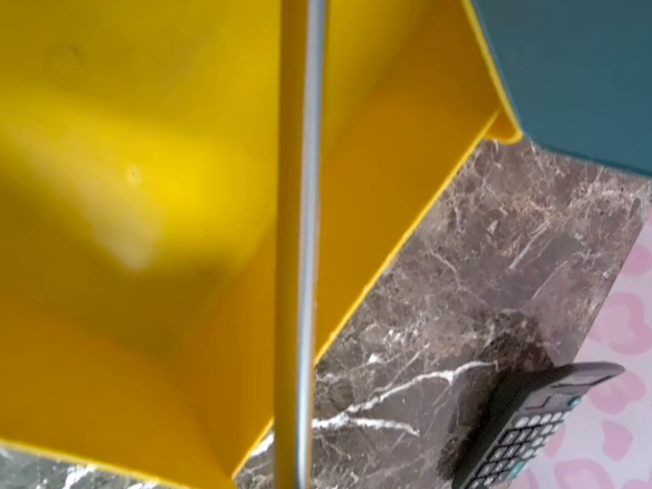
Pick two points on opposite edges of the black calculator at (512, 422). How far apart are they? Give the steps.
Real size ≈ 13.7 cm
Edge pixels: (451, 482), (575, 362)
Size in the image = √((575 - 451)² + (482 - 362)²) = 173 px
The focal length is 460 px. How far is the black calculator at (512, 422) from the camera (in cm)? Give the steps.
Depth = focal length × real size / size in the image = 460 × 13.7 / 173 = 36.4 cm
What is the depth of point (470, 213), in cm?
26.2
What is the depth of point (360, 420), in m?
0.285
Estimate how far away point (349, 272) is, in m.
0.146
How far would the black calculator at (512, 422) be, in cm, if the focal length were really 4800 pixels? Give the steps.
Depth = focal length × real size / size in the image = 4800 × 13.7 / 173 = 380.1 cm
